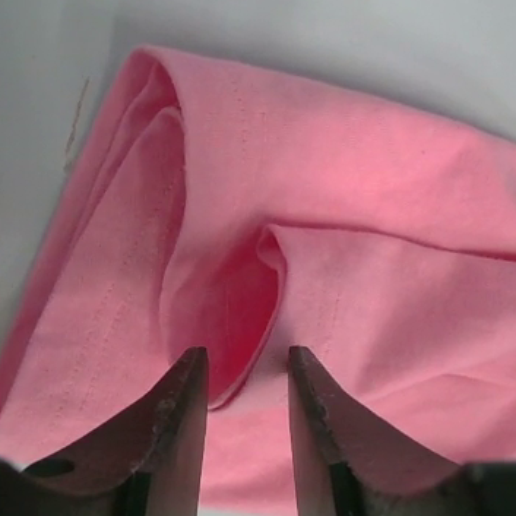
(1) lateral delta fingertips to the cloth at pixel x=512, y=313
Solution: 91 millimetres to the right
(2) Guess how far the cloth at pixel x=512, y=313 is from the lens.
Solution: 193 millimetres
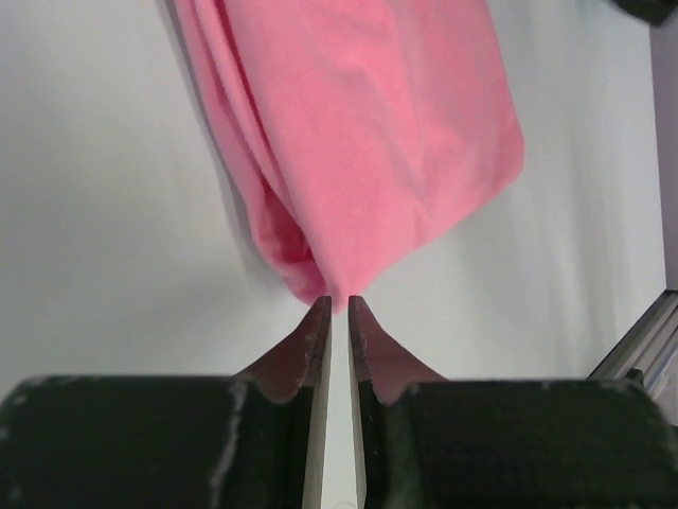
(3) lateral delta fingertips to the pink cloth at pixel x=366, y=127
Solution: 12 millimetres to the right
(4) Guess how far the pink cloth is from the lens.
Solution: 171 millimetres
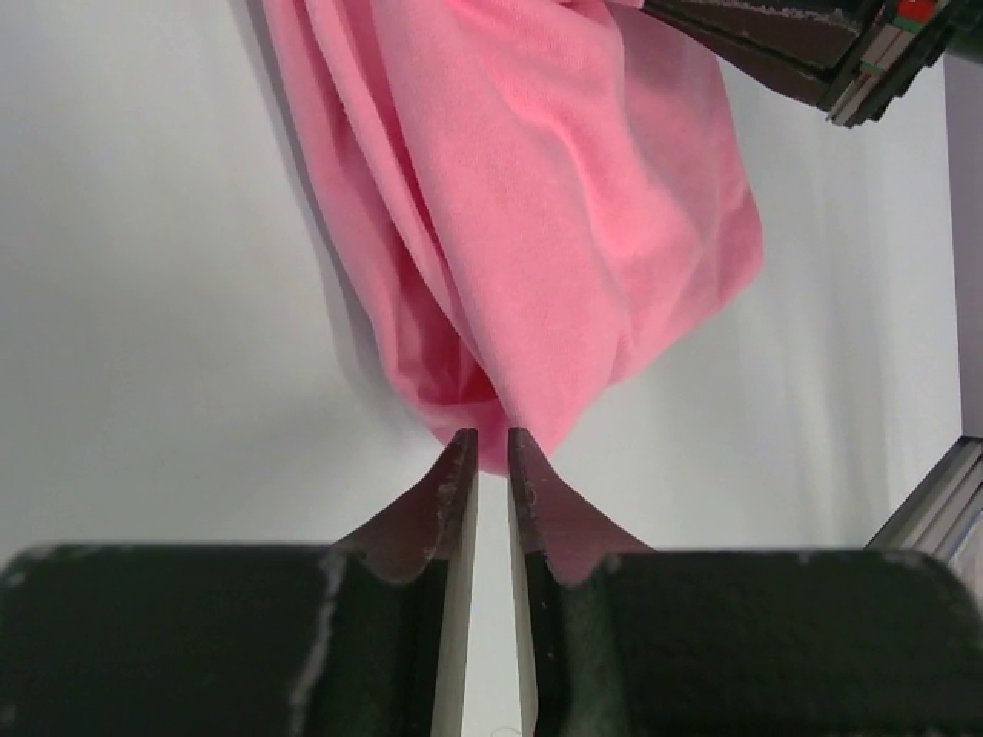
(5) lateral delta fingertips to the pink cloth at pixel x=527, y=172
Solution: 11 millimetres to the right
(6) Guess how far the pink cloth is from the lens.
Solution: 175 millimetres
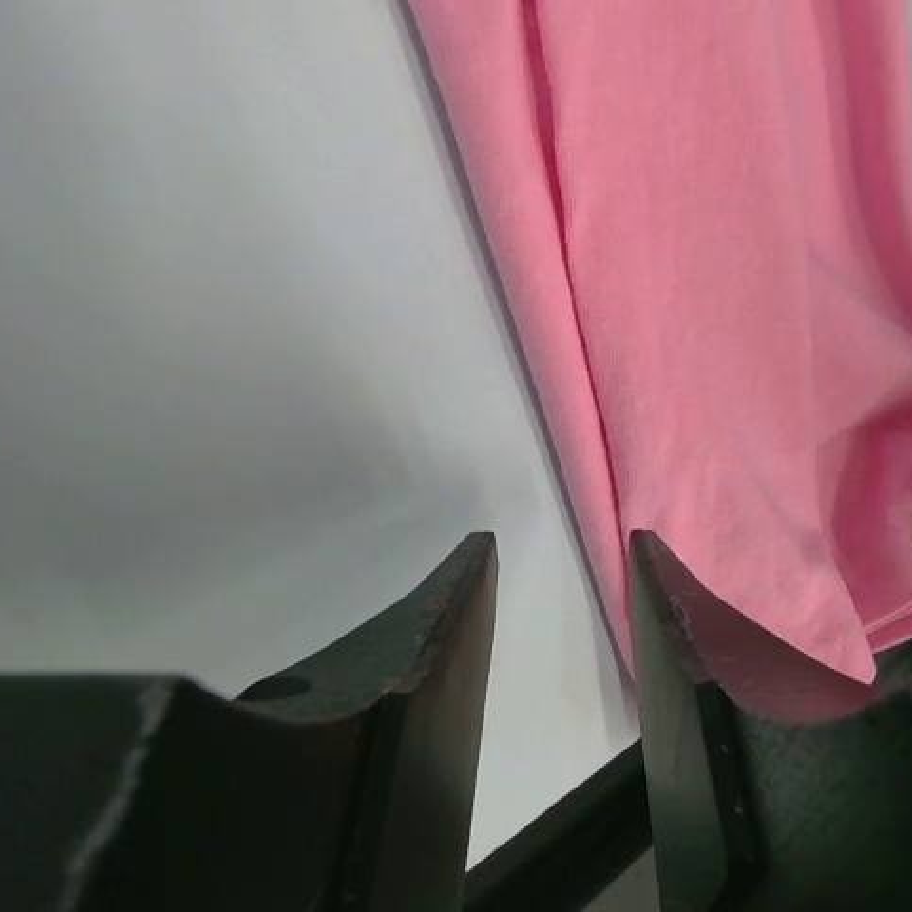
(7) lateral delta fingertips to the pink cloth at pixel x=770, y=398
Solution: 61 millimetres to the right
(8) Guess how far the pink cloth is from the lens.
Solution: 213 millimetres
